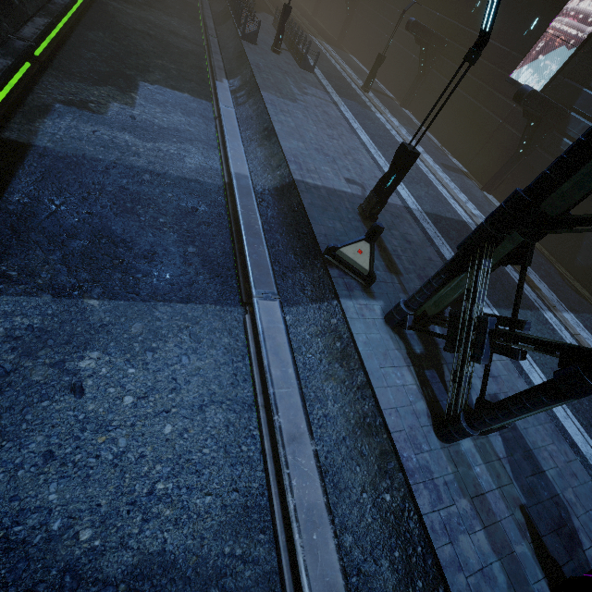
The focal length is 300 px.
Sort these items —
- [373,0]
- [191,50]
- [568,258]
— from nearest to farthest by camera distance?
[568,258], [191,50], [373,0]

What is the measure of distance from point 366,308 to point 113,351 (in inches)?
216

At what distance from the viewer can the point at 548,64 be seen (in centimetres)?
1631

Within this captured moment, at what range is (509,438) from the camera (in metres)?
6.41

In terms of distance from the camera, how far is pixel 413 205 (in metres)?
12.6

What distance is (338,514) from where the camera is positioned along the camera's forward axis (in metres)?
5.11

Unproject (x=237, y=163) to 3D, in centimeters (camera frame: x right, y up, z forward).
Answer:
(-197, 446, 994)

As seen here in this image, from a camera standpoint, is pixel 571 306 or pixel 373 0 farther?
pixel 373 0

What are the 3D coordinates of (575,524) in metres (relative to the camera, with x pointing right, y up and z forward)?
(5.39, -4.40, 5.71)

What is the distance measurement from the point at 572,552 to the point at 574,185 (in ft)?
21.0

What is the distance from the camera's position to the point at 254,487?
502 centimetres

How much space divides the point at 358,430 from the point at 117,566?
4135 millimetres

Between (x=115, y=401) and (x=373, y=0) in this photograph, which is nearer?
(x=115, y=401)

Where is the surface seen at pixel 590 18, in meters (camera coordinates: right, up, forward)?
(14.70, 13.83, 14.77)

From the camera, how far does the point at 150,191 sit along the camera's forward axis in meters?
8.55

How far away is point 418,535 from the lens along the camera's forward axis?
4.67m

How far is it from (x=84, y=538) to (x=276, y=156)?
1143 centimetres

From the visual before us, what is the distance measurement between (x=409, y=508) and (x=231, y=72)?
20.9 metres

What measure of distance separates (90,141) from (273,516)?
1091cm

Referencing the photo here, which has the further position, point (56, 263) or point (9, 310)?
point (56, 263)

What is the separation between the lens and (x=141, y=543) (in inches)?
161

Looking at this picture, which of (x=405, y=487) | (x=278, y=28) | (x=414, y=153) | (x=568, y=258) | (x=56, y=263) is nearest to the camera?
(x=405, y=487)

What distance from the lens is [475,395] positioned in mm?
6859
